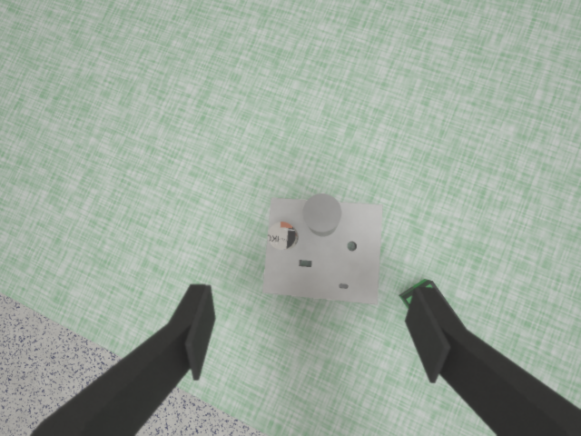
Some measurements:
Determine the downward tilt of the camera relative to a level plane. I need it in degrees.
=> 81
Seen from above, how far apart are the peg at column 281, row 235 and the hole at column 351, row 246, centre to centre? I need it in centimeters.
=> 6.1
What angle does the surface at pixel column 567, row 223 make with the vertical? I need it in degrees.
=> 90
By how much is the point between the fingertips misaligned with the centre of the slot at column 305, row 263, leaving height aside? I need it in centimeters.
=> 1.6
